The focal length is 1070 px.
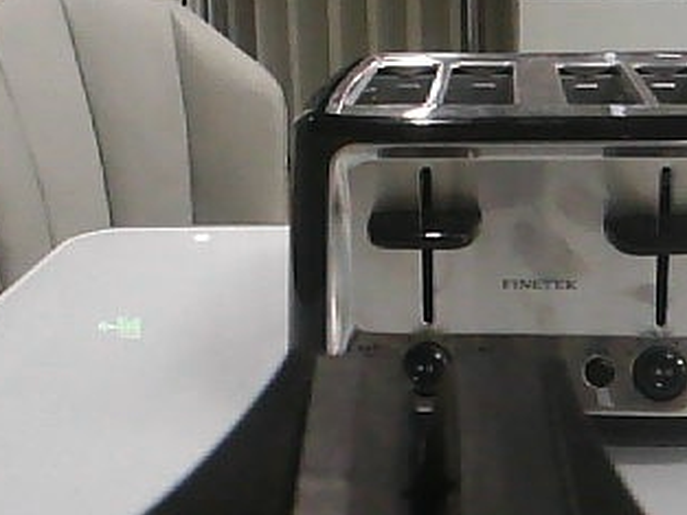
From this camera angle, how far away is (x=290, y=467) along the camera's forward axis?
0.09 m

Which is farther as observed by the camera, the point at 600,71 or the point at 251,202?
the point at 251,202

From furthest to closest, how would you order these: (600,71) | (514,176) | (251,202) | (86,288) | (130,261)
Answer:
(251,202) → (130,261) → (86,288) → (600,71) → (514,176)

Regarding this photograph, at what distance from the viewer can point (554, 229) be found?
0.51 metres

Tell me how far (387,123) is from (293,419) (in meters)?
0.42

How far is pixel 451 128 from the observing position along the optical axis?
1.665 feet

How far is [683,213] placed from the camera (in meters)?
0.50

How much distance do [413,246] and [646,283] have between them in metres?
0.12

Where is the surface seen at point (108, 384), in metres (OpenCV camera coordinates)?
(-0.138, 0.075, 0.659)

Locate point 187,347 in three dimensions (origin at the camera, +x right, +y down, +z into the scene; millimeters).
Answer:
(-99, 57, 703)

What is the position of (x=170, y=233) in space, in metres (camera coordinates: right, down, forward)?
(-0.148, -0.021, 0.940)

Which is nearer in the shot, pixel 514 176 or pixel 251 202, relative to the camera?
pixel 514 176

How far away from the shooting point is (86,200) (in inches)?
62.30

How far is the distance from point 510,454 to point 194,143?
5.218 ft

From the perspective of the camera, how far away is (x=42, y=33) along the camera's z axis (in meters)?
1.55

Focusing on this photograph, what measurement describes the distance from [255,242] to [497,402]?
809 mm

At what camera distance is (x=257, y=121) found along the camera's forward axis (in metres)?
1.64

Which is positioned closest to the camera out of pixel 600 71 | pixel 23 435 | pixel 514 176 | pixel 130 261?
pixel 514 176

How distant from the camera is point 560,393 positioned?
108 mm

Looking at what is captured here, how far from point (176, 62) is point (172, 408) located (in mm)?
1089

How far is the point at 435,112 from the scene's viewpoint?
1.741 feet

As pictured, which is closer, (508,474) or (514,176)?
(508,474)

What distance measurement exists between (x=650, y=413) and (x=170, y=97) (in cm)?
122.2
